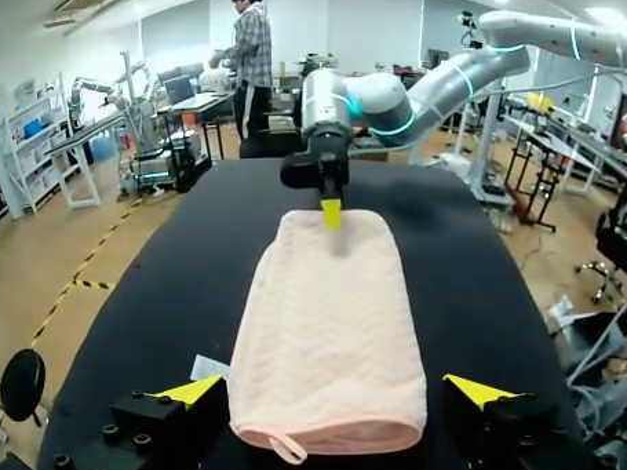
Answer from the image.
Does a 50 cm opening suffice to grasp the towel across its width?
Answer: Yes
